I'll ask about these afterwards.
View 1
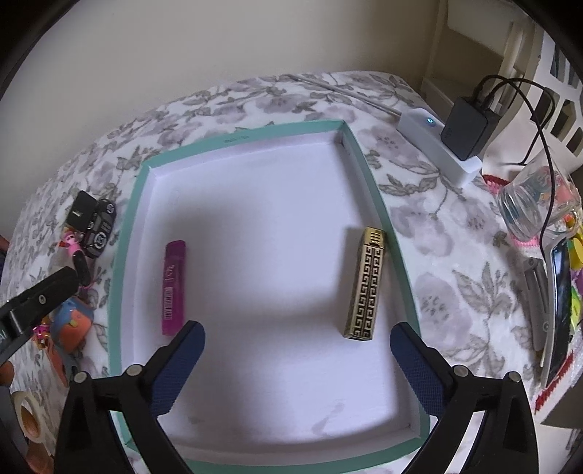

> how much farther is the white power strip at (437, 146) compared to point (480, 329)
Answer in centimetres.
Roughly 5.3 centimetres
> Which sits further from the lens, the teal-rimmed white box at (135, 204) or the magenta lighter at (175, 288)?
The teal-rimmed white box
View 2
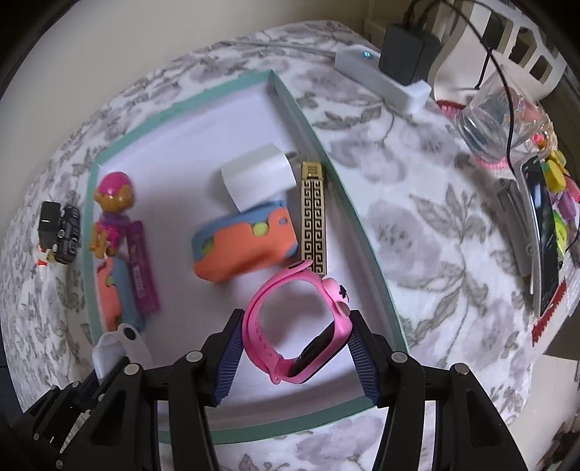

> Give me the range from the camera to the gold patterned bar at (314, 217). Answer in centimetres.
Roughly 13.8 centimetres
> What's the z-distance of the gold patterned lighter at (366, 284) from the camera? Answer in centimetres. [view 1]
Roughly 14.1 centimetres
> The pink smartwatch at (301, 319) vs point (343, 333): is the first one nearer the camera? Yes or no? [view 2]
No
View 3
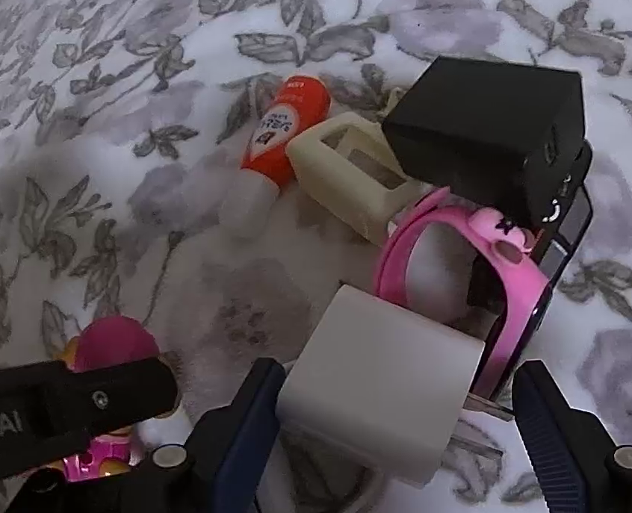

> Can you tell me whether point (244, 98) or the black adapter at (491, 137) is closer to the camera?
The black adapter at (491, 137)
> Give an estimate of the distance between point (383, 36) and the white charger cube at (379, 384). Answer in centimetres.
Roughly 18.4 centimetres
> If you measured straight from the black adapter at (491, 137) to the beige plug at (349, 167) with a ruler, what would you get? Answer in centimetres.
Roughly 5.5 centimetres
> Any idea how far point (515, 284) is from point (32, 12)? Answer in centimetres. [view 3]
Roughly 57.9 centimetres
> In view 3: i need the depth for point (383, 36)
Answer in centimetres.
Roughly 21.7 centimetres
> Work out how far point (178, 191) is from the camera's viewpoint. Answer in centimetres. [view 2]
Roughly 17.2 centimetres
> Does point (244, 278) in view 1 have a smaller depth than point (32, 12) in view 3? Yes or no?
Yes
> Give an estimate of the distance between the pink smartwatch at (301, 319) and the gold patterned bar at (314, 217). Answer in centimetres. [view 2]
Roughly 6.7 centimetres
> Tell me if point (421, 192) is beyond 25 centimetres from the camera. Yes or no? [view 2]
No
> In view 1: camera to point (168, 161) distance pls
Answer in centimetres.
Roughly 20.7 centimetres
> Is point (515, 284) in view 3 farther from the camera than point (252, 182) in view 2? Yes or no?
No
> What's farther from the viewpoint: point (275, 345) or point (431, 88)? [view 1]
Point (431, 88)
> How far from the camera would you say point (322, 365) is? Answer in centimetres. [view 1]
Roughly 14.1 centimetres
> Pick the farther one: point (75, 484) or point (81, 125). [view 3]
Point (81, 125)
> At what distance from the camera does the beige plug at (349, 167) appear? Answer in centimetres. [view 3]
Roughly 15.4 centimetres
